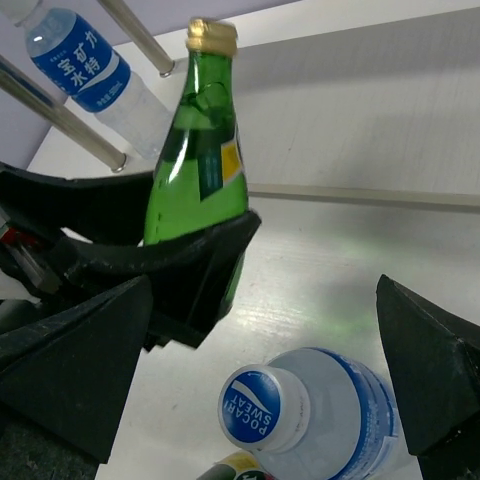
the Perrier bottle located at 200,190 offset from the gripper tips along pointing direction: 84 millimetres.
L/R of the Perrier bottle located at 200,190 w.r.t. gripper: Left.
